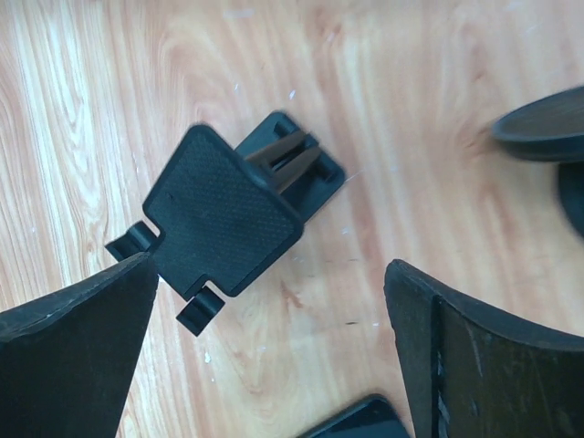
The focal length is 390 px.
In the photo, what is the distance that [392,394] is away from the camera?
275 mm

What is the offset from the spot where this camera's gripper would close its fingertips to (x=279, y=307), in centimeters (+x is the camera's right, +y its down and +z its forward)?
(0.0, 4.4, 12.5)

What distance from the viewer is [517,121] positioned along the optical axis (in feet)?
0.850

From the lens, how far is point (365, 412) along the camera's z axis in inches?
10.42

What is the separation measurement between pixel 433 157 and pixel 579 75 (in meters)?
0.127

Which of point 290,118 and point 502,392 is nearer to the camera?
point 502,392

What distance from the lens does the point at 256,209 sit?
0.566 ft

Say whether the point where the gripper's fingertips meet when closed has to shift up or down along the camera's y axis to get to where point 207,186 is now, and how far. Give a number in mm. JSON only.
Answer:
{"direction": "up", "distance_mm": 32}

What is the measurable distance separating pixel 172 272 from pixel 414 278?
0.143 m

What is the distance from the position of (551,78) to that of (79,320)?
337 mm

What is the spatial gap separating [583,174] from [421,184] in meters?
0.110

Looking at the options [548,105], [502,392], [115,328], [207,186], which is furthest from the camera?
[548,105]

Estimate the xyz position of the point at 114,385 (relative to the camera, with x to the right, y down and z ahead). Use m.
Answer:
(-0.052, 0.049, 0.113)

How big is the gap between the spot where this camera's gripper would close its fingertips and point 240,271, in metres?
0.048

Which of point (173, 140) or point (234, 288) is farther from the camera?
point (173, 140)

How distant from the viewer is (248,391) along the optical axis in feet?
0.890

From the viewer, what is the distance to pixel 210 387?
10.63 inches

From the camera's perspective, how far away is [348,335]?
276mm

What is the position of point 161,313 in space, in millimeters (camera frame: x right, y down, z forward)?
(-91, 66, 270)

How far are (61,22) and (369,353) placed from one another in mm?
322

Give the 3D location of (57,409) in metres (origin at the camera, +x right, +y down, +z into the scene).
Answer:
(-0.052, 0.042, 0.085)

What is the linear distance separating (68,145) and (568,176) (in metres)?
0.354

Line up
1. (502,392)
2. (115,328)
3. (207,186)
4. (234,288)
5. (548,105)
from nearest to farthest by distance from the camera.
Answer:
(502,392)
(115,328)
(207,186)
(234,288)
(548,105)

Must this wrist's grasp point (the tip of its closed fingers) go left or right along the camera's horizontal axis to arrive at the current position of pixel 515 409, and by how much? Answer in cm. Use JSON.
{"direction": "right", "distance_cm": 4.6}

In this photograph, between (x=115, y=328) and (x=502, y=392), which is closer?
(x=502, y=392)

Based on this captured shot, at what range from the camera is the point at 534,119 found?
0.248m

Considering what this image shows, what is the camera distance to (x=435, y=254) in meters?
0.281
